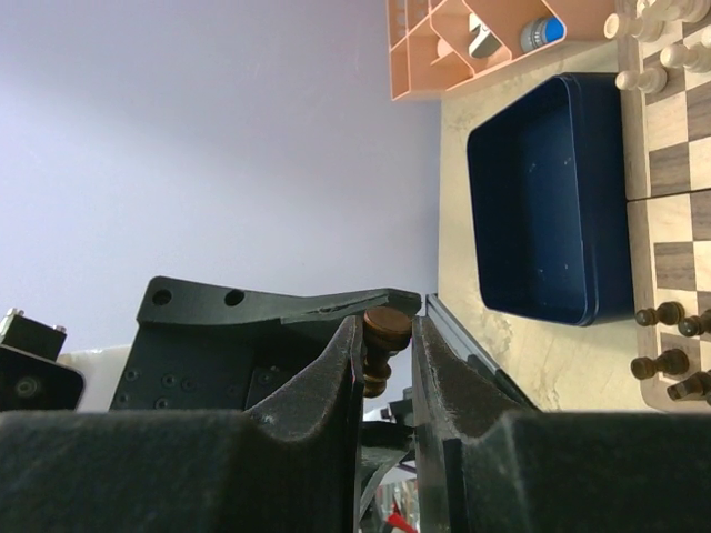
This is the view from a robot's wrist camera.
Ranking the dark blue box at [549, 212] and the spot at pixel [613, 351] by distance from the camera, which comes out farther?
dark blue box at [549, 212]
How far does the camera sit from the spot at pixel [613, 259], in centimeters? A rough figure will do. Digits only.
32
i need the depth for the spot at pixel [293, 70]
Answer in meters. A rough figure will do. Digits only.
0.68
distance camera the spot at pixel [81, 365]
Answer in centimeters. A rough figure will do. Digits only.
21
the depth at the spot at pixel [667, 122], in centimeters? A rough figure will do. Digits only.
28
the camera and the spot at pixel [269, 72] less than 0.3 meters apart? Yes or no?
No.
